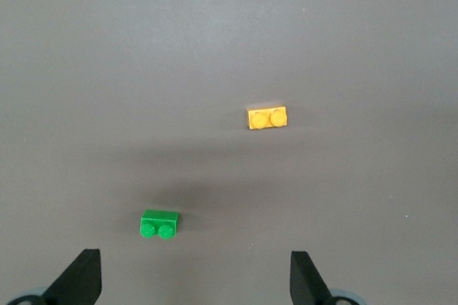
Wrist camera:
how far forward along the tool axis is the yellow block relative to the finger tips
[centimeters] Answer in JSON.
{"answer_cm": 37.6}
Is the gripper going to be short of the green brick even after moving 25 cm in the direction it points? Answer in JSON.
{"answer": true}
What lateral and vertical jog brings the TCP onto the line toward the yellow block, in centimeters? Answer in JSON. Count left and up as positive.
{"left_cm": -9.0, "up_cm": 6.0}
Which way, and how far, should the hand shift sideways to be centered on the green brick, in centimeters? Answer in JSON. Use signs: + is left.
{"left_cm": 9.8}
